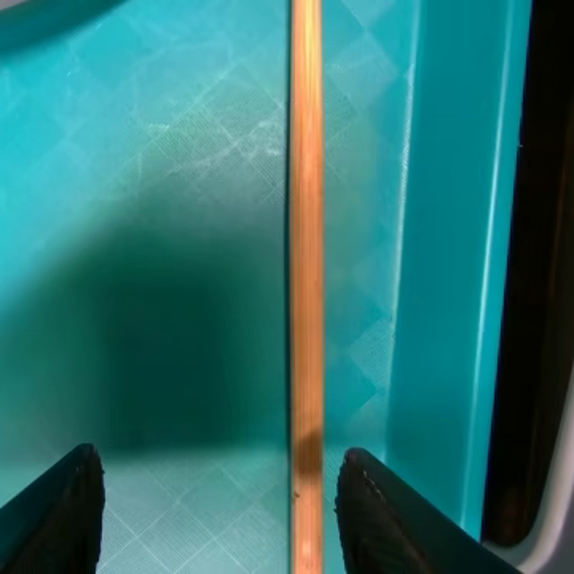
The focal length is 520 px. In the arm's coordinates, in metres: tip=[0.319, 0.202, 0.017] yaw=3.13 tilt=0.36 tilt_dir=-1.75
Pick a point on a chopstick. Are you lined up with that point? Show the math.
Chopstick: pixel (306, 239)
Going straight down, the gripper lands at: (212, 431)
Error right in the image ~ 0.021 m
Error up in the image ~ 0.043 m
Image right, in the arm's axes = (cos(yaw), sin(yaw)) = (cos(3.13), sin(3.13)) = (-1.000, 0.012)
Image up, in the arm's axes = (-sin(yaw), cos(yaw)) = (-0.012, -1.000)
Move = error right * image right + error up * image up = 0.021 * (-1.000, 0.012) + 0.043 * (-0.012, -1.000) = (-0.022, -0.043) m
New position = tip + move = (0.319, 0.202) + (-0.022, -0.043) = (0.297, 0.159) m
Distance to move = sqrt((-0.022)**2 + (-0.043)**2) = 0.048 m
Lined up (within 0.02 m)? 0.048 >= 0.02, so no
